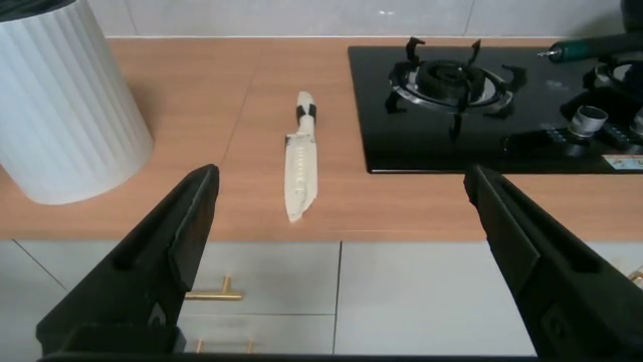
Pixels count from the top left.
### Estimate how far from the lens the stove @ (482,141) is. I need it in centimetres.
Approximately 49.0 centimetres.

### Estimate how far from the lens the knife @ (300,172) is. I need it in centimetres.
Approximately 41.6 centimetres.

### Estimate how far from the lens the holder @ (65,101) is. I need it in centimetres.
Approximately 33.3 centimetres.

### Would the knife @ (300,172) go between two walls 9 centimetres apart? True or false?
True

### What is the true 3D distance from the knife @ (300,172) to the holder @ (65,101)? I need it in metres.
They're about 0.257 metres apart.

